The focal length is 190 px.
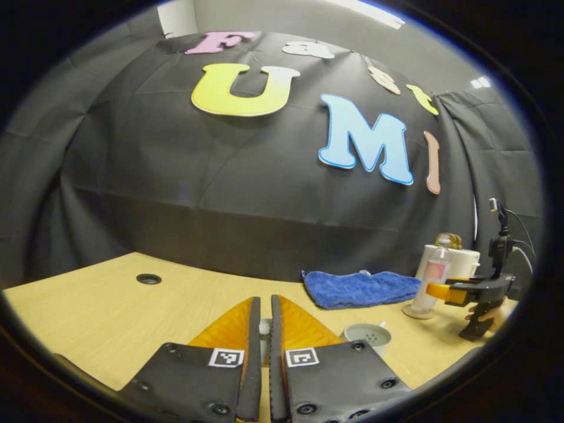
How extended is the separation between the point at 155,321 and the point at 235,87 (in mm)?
727

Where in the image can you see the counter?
[111, 299]

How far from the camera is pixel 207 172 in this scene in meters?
0.463

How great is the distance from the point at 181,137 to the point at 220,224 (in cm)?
30.9

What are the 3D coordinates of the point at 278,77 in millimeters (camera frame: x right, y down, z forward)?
(5, -551, 514)

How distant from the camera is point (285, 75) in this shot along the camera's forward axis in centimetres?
52.2

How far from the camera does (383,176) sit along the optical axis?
561 mm

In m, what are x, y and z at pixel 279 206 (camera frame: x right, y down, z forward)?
(-0.005, -0.015, 0.500)

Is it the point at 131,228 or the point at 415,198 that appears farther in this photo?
the point at 415,198

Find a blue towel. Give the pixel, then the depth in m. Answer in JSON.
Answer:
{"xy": [360, 287], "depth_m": 0.436}

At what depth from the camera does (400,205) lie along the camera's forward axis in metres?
0.577

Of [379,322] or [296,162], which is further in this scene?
[296,162]

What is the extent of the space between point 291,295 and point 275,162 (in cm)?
39.8

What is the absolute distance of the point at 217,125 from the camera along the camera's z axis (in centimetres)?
46.8

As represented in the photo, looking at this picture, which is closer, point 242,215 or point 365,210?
point 242,215

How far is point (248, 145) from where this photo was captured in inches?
19.20

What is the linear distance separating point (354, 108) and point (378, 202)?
0.394 metres

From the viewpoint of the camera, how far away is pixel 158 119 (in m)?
0.422

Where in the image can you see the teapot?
[368,337]

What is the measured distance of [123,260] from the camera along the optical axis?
14.18 inches
